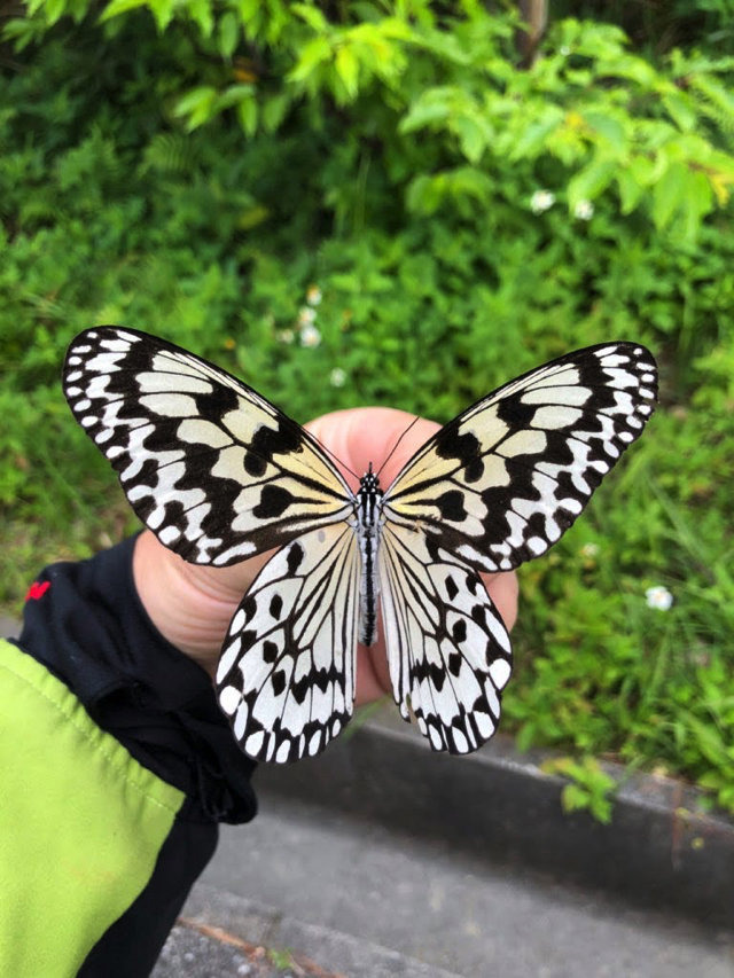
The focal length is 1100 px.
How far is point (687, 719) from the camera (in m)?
0.330
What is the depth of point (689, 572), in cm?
35.3
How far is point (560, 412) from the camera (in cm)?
22.4
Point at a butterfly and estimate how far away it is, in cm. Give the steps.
Pixel: (357, 537)
Edge pixels: (132, 505), (554, 541)
Size in the image = sqrt((554 - 132)**2 + (541 - 505)**2) = 424 px
Actual size ~ 9.0 cm
Distance = focal length * actual size / size in the image = 1100 * 9.0 / 424 = 23.3 cm
